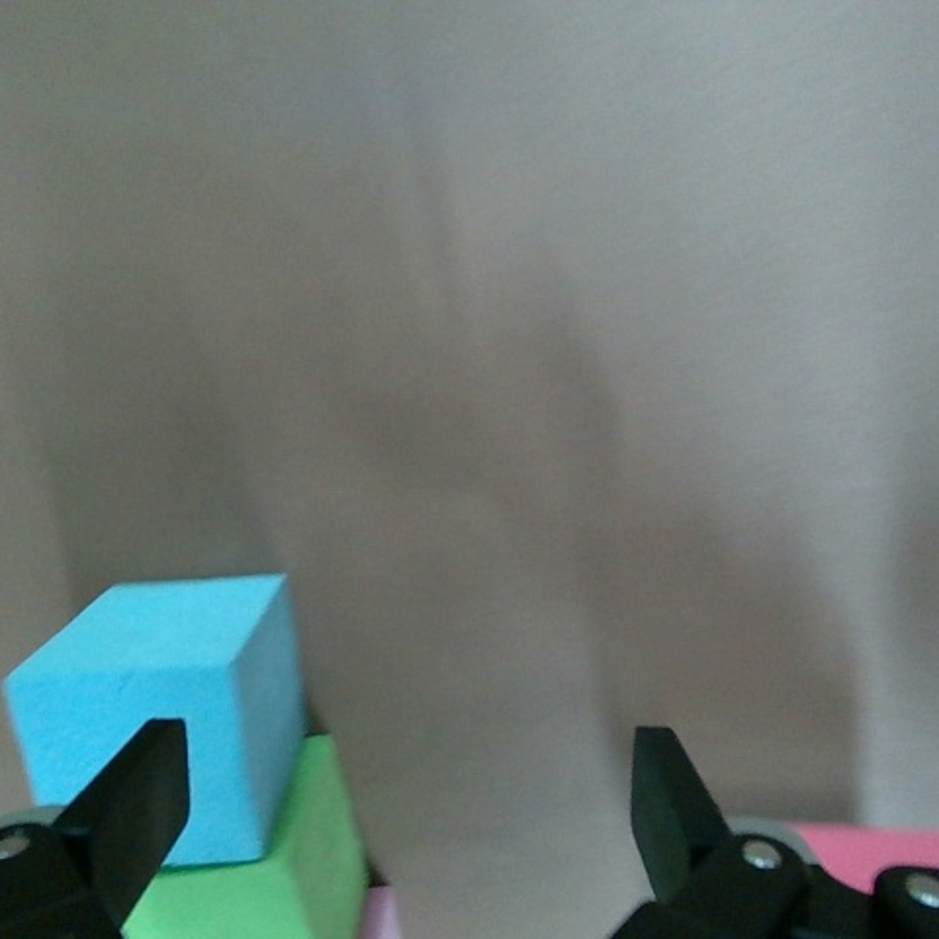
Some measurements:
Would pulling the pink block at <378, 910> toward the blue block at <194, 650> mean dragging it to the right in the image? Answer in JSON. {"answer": "no"}
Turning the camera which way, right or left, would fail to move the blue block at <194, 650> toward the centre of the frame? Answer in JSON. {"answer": "right"}
